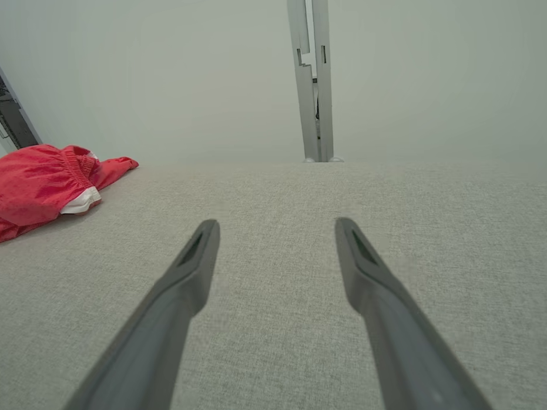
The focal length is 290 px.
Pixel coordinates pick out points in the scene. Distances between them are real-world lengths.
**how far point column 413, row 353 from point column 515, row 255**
From point column 413, row 353 to point column 515, row 255 it is 24.5 centimeters.

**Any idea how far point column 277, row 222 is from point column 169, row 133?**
Taking depth into account, point column 277, row 222 and point column 169, row 133 are 66.3 centimeters apart.

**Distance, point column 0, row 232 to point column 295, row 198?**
The vector from point column 0, row 232 to point column 295, row 198 has a length of 41.2 centimeters.

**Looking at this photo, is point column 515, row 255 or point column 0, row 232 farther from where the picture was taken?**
Out of point column 515, row 255 and point column 0, row 232, the one further from the camera is point column 0, row 232.

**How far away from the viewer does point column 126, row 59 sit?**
The camera's distance to point column 126, row 59 comes out to 76.5 centimeters.

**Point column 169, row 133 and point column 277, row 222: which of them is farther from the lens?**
Of point column 169, row 133 and point column 277, row 222, the camera is farther from point column 169, row 133.

